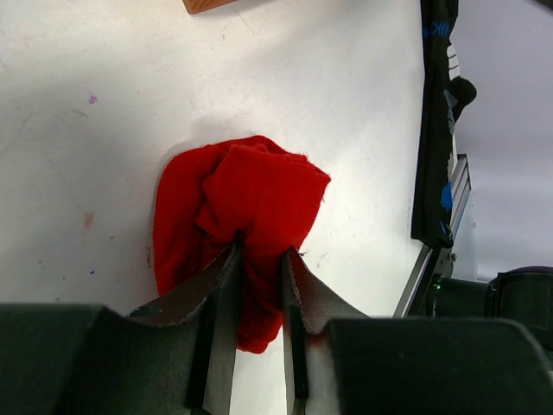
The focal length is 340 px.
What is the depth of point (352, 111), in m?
0.254
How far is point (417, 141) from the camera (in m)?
0.375
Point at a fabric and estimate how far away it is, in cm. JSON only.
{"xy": [448, 92], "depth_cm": 41.1}
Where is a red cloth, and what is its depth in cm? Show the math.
Pixel: (244, 189)
Opposite edges: (156, 210), (282, 253)
Span in pixels = √((282 − 156)² + (253 − 210)²) = 133 px
Real span ≈ 5.1 cm
Distance from the camera = focal length × real span / span in pixels = 340 × 5.1 / 133 = 13.0 cm
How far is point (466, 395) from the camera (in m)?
0.029
